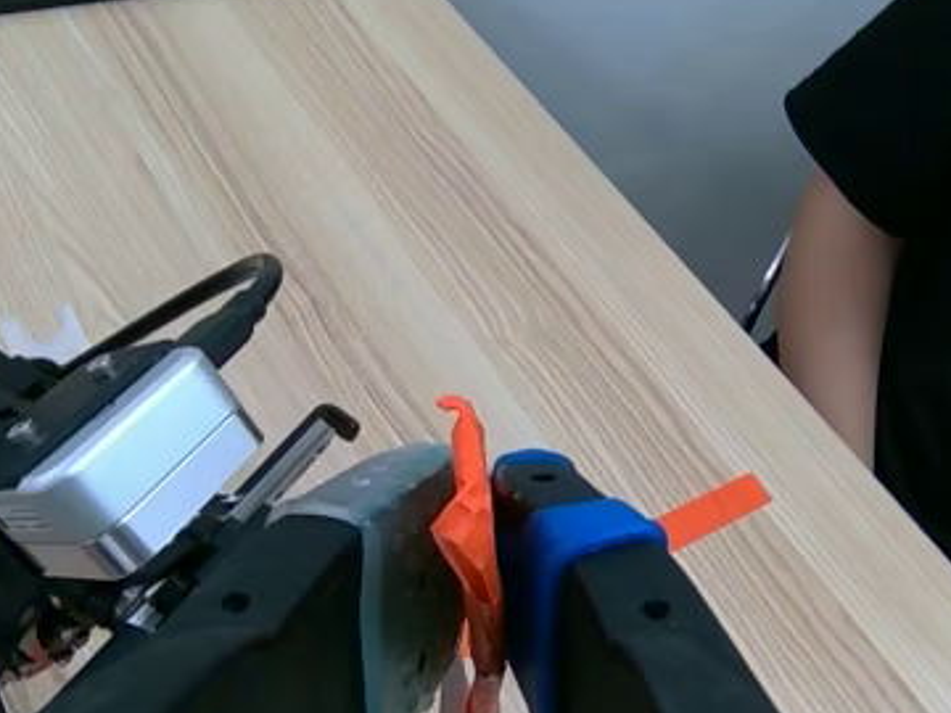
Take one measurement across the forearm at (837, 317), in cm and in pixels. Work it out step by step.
Real span ≈ 7.3 cm
Endpoints: (780, 310), (883, 323)
Apparent span = sqrt((883 - 780)^2 + (323 - 310)^2) = 104 px
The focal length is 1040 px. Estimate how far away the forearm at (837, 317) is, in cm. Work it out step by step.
Depth = focal length * real span / apparent span = 1040 * 7.3 / 104 = 73.0 cm
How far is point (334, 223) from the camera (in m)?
0.595
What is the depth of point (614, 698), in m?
0.087
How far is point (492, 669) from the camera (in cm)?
12.1
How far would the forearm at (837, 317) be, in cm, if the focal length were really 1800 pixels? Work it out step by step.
Depth = focal length * real span / apparent span = 1800 * 7.3 / 104 = 126.3 cm
